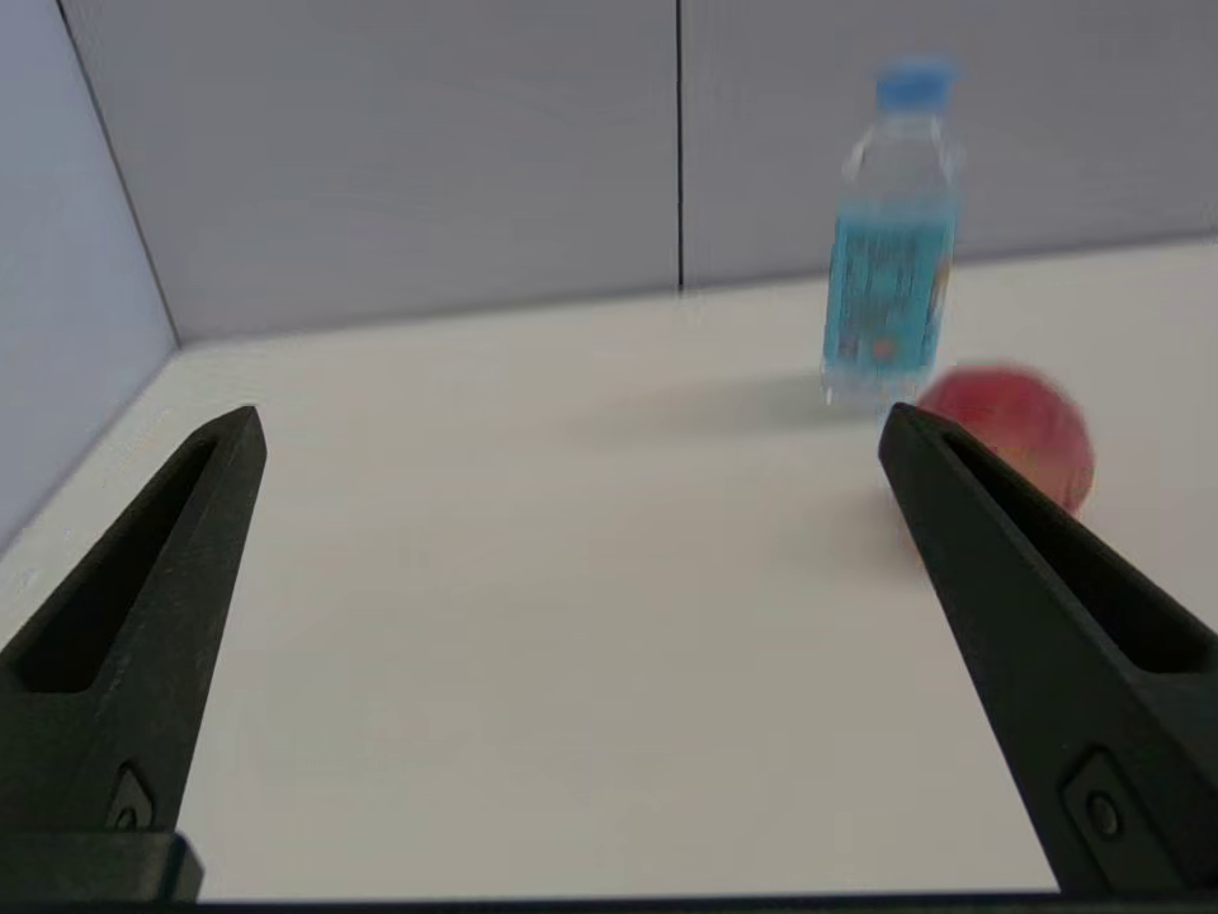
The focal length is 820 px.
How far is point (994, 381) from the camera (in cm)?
32.3
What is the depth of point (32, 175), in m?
0.493
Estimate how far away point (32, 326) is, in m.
0.481
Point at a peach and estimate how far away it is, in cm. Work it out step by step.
Position in the image: (1018, 429)
Edge pixels: (949, 369), (1094, 470)
Apparent span = √((1094 − 949)² + (470 − 369)²) = 177 px
True span ≈ 6.6 cm
Distance = focal length × true span / apparent span = 820 × 6.6 / 177 = 30.6 cm
